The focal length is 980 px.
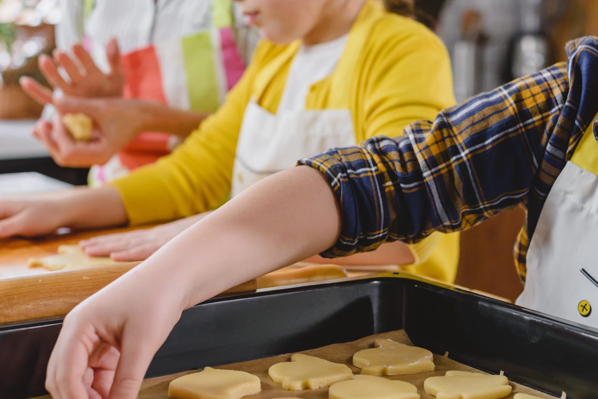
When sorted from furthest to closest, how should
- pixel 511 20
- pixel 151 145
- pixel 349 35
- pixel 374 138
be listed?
pixel 511 20 → pixel 151 145 → pixel 349 35 → pixel 374 138

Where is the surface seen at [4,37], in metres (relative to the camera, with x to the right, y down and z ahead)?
(-0.77, -0.42, 2.56)

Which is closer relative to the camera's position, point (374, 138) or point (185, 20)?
point (374, 138)

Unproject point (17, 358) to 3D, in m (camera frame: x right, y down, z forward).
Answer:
(-0.20, 0.11, 0.71)

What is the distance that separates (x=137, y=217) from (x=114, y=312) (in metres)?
0.70

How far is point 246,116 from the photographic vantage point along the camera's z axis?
58.2 inches

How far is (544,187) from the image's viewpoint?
0.97 m

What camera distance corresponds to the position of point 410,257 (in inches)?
45.1

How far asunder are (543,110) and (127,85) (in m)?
0.97

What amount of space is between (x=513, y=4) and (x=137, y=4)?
8.03 feet

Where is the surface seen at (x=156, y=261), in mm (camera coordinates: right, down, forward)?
(-106, 46, 740)

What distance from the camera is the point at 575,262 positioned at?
93 centimetres

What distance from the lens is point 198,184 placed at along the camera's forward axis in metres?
1.47

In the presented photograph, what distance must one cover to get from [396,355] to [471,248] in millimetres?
1006

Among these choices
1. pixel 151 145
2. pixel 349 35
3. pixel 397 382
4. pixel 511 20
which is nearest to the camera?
pixel 397 382

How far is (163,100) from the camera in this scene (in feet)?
5.69

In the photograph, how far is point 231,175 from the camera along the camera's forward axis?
1.52m

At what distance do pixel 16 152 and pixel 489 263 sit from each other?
124cm

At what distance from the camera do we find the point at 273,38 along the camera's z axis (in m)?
1.40

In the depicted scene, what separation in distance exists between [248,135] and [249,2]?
0.20 m

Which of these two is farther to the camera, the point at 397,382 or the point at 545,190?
the point at 545,190

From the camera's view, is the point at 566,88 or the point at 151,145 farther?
the point at 151,145

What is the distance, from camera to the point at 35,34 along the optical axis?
270cm
